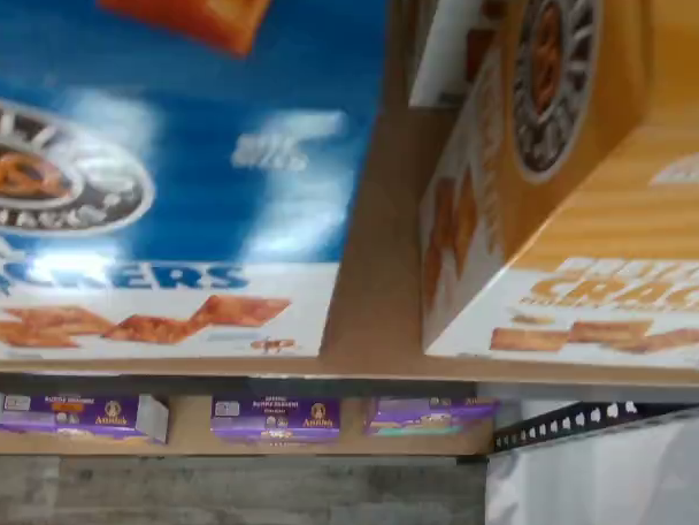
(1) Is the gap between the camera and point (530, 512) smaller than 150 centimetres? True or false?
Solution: True.
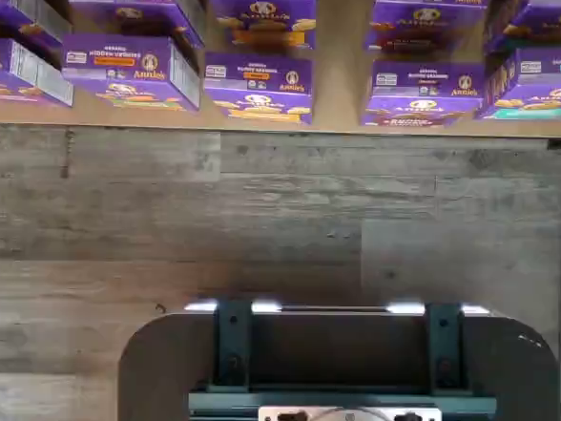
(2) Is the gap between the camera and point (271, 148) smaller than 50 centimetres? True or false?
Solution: False.
